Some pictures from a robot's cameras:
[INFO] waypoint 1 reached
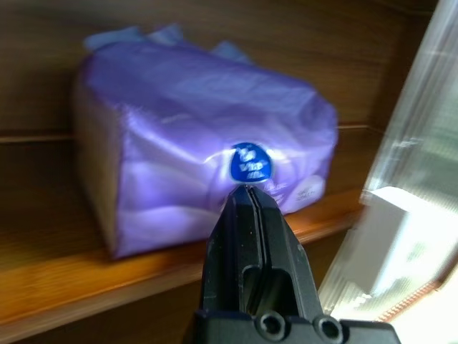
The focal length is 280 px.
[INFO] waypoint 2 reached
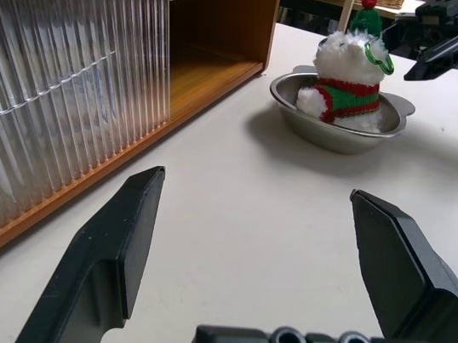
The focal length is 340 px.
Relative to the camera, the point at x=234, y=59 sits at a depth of 18.3 inches.
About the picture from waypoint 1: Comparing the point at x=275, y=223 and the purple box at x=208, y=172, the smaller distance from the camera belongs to the point at x=275, y=223.
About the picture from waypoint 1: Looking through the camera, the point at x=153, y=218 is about 4.1 inches away.
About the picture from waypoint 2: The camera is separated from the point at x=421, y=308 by 2.8 inches.
